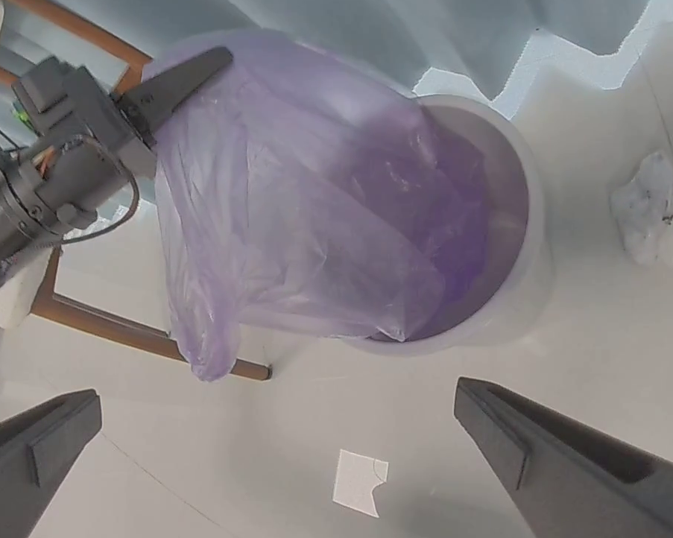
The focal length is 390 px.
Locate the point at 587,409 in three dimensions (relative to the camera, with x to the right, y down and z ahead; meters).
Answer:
(0.276, 0.159, 0.385)

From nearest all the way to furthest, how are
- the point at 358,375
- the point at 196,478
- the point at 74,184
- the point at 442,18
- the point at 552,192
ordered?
the point at 74,184 → the point at 442,18 → the point at 552,192 → the point at 358,375 → the point at 196,478

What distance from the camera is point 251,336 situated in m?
0.72

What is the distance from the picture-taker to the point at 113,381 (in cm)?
101.5

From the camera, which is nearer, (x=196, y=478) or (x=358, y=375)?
(x=358, y=375)

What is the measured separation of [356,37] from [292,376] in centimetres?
53.0

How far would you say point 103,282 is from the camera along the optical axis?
3.606ft

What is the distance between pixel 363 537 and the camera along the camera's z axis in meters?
0.47

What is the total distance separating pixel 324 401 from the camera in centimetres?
57.9

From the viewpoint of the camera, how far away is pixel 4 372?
216.8 cm

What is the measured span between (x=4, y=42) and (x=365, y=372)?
0.85m

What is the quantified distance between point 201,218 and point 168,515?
31.64 inches

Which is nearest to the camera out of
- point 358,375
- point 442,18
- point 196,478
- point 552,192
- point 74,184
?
point 74,184

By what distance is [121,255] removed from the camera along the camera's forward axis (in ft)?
3.58

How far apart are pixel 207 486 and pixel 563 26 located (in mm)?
935

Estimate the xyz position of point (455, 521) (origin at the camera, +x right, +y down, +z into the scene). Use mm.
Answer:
(144, 299, 418)

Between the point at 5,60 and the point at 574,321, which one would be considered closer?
the point at 574,321

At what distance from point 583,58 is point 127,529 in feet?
4.31

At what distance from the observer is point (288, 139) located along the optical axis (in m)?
0.21

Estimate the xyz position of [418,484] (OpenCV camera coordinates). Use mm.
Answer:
(105, 269, 459)

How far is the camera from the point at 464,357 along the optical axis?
48.2cm

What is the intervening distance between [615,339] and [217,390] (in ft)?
2.15

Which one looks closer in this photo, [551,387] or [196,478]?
[551,387]
